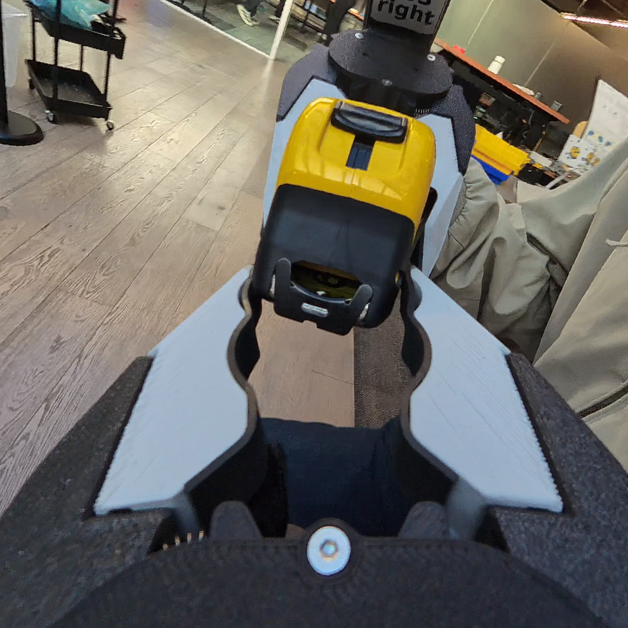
<question>From the camera, how far is the spot at 351,16? Round it.</question>
<answer>Looks like 4.6 meters.</answer>
<question>From the camera, how far is the spot at 118,196? Round it.</question>
<answer>Looks like 1.6 meters.</answer>
<question>From the camera, how far is the spot at 342,394? Round it.</question>
<answer>Looks like 1.3 meters.</answer>
<question>From the camera, how far is the spot at 126,84? Round it.</question>
<answer>Looks like 2.4 meters.</answer>
